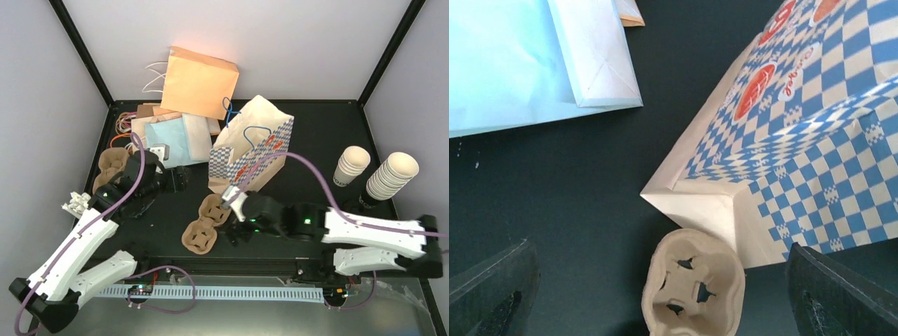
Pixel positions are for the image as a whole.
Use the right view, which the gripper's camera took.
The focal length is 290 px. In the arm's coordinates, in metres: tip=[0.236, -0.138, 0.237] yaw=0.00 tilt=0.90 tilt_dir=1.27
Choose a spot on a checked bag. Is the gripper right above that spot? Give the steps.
Checked bag: at (824, 128)
Where the gripper would land: (585, 274)
Offset right in the picture ≈ 0.118 m
Offset up in the picture ≈ 0.084 m
Picture right, in the arm's axes = (cos(yaw), sin(yaw)) = (cos(0.00), sin(0.00)) = (1.000, 0.000)
Picture up, in the arm's axes = (-sin(yaw), cos(yaw)) = (0.000, 1.000)
Move = offset right × picture right + offset up × picture up = 0.118 × (1.000, 0.000) + 0.084 × (0.000, 1.000) = (0.118, 0.084) m
Goal = tip + move = (0.236, -0.138) + (0.118, 0.084) = (0.354, -0.054) m
Length of the move = √(0.118² + 0.084²) = 0.145 m
Lined up (within 0.02 m)? 0.145 ≥ 0.02, so no
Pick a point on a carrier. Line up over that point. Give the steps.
Carrier: at (694, 292)
Where the gripper would land: (585, 274)
Offset right in the picture ≈ 0.120 m
Offset up in the picture ≈ -0.018 m
Picture right, in the arm's axes = (cos(yaw), sin(yaw)) = (cos(0.00), sin(0.00)) = (1.000, 0.000)
Picture up, in the arm's axes = (-sin(yaw), cos(yaw)) = (0.000, 1.000)
Move = offset right × picture right + offset up × picture up = 0.120 × (1.000, 0.000) + (-0.018) × (0.000, 1.000) = (0.120, -0.018) m
Goal = tip + move = (0.236, -0.138) + (0.120, -0.018) = (0.356, -0.156) m
Length of the move = √(0.120² + (-0.018)²) = 0.121 m
Lined up before moving (within 0.02 m)? 0.121 ≥ 0.02, so no
